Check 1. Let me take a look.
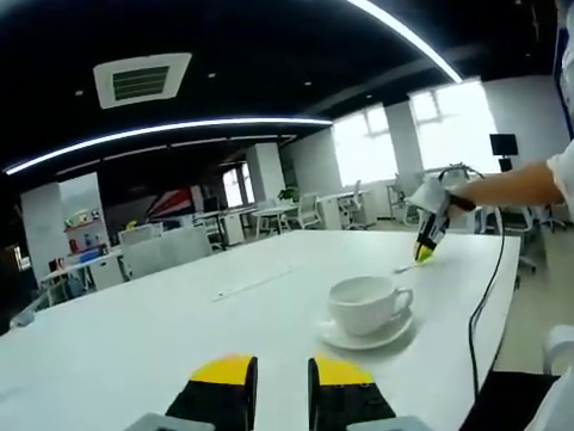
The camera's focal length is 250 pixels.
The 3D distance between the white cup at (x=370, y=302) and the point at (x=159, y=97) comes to 3.11 m.
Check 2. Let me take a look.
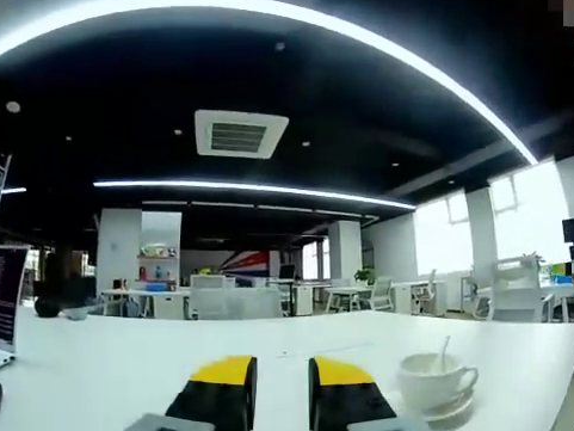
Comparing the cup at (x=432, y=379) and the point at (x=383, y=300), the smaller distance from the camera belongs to the cup at (x=432, y=379).
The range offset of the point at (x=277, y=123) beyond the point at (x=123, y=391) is 2.20 m.
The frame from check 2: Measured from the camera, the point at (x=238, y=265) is 5.04 m away.
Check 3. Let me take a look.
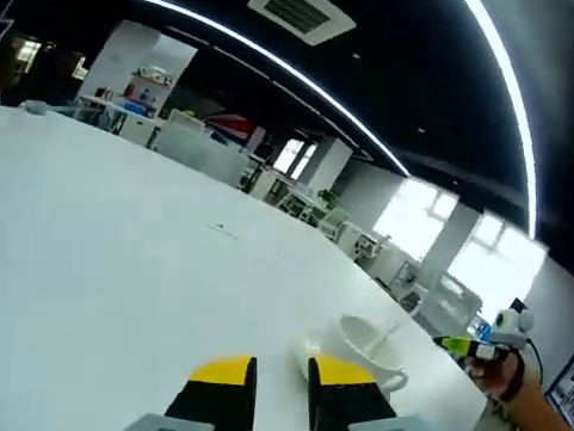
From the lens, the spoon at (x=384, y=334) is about 0.29 m away.
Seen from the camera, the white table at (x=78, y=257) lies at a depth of 0.20 m.
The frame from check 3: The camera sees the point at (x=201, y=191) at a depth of 0.74 m.
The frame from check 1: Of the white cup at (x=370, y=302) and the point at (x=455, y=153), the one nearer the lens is the white cup at (x=370, y=302).
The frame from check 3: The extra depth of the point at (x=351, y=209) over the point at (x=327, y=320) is 5.75 m.
